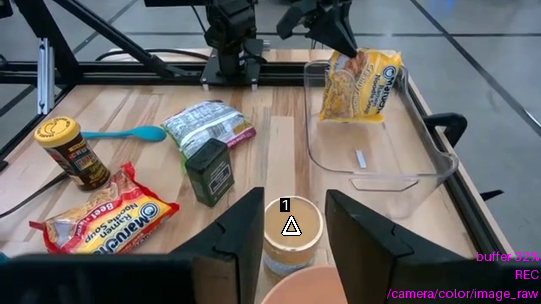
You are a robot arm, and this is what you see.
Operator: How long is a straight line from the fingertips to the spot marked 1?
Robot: approximately 6.0 inches
